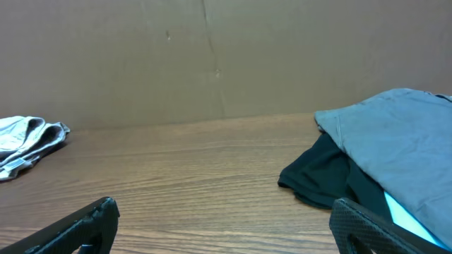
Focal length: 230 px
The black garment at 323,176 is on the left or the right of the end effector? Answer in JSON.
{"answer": "right"}
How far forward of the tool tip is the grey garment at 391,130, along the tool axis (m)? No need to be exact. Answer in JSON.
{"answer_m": 0.28}
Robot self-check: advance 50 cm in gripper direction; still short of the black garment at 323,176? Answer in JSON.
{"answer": false}
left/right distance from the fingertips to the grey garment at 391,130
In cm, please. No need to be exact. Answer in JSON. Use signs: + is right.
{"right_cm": 29}
